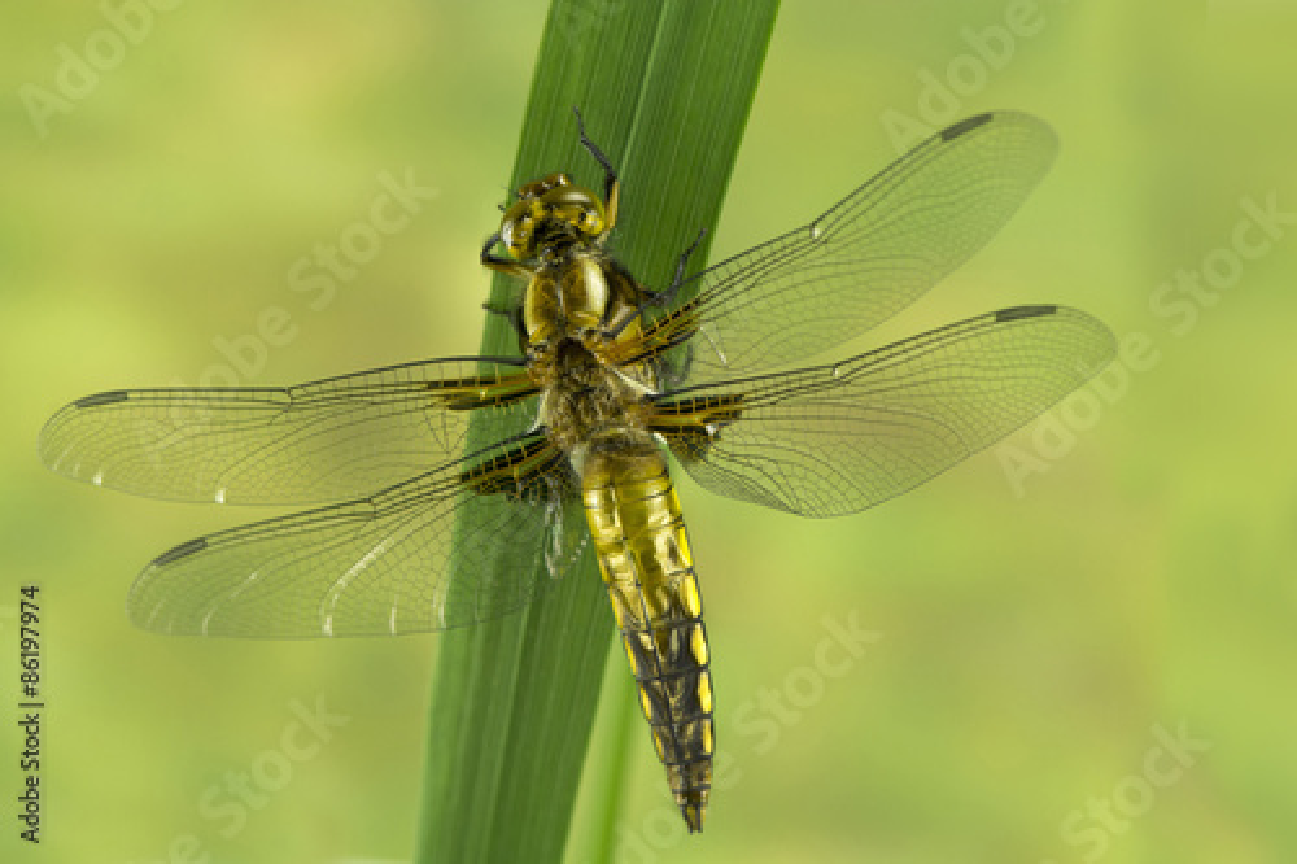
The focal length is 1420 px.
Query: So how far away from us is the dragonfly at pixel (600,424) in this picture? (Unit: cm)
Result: 9.6
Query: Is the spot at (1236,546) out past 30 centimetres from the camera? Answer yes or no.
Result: no
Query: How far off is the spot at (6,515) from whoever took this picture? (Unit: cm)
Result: 14.4
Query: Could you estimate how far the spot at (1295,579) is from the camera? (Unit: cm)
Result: 14.2
